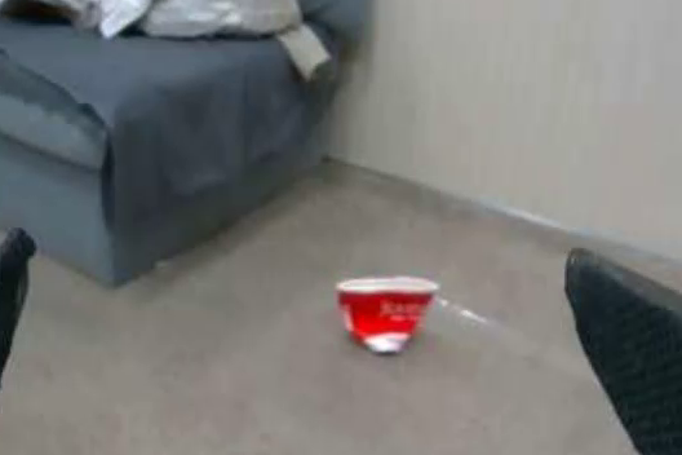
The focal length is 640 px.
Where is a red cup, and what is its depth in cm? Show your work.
Position in the image: (381, 306)
Edge pixels: (344, 315), (424, 315)
Span in the image = 424 − 344 = 80 px
True span ≈ 12.5 cm
Depth = focal length × true span ÷ span in the image = 640 × 12.5 ÷ 80 = 100.0 cm
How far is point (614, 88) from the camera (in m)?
1.257
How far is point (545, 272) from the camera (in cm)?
121.6
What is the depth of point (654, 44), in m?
1.200
